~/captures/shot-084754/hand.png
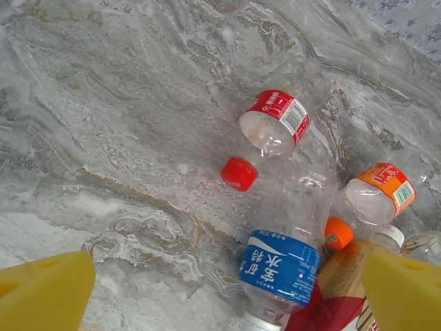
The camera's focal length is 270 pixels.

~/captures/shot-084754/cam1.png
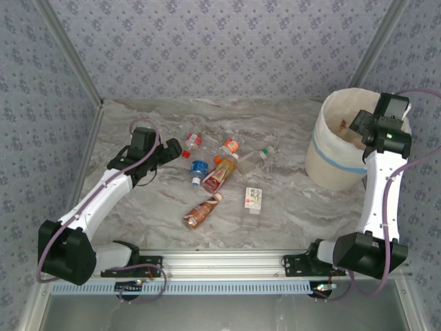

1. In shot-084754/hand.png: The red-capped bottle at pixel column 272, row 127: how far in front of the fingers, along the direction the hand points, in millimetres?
160 millimetres ahead.
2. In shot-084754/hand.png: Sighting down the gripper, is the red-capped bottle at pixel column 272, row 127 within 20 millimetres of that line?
No
